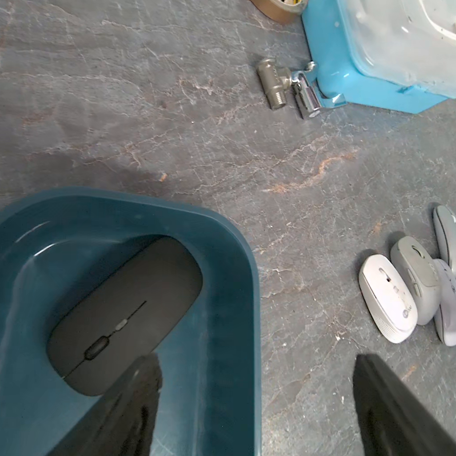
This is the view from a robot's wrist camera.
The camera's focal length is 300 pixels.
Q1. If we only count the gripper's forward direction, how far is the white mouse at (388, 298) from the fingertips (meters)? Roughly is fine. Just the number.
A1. 0.20

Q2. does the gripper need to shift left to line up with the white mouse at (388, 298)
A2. nope

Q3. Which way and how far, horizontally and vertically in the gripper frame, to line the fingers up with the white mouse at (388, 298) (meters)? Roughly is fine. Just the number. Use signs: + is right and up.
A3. [0.16, -0.16]

